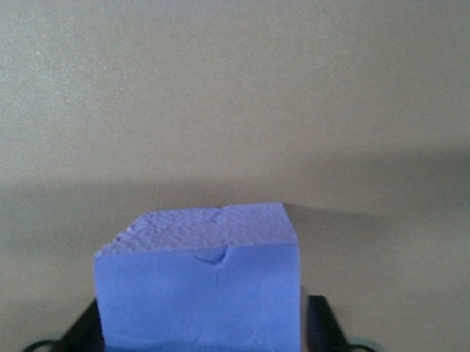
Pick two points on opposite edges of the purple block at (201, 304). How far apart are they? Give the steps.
Physical size ≈ 5.7 cm
Edges: (99, 306), (299, 303)
Size in pixels = sqrt((299 - 99)^2 + (306 - 303)^2) = 200 px
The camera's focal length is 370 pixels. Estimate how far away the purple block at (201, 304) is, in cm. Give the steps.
Distance = focal length * physical size / size in pixels = 370 * 5.7 / 200 = 10.5 cm
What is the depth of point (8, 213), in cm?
16.3
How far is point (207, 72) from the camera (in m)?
0.151
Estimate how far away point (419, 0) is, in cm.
14.4
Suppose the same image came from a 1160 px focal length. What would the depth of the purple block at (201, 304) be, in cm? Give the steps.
Distance = focal length * physical size / size in pixels = 1160 * 5.7 / 200 = 33.1 cm
